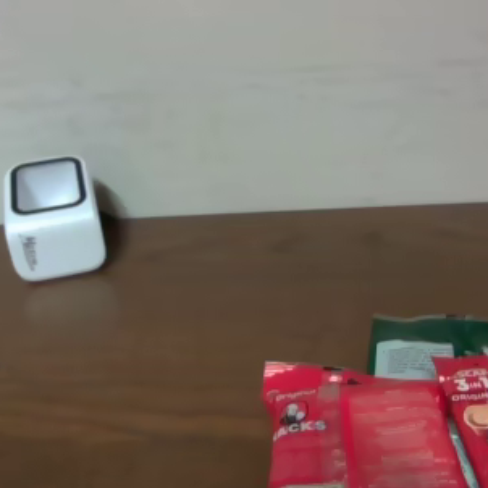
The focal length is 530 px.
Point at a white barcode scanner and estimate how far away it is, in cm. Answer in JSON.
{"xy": [54, 225], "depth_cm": 47.9}
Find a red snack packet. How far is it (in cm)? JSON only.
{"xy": [471, 385], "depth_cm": 27.9}
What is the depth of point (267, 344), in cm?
40.1
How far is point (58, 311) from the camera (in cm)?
46.8
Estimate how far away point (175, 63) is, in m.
0.53
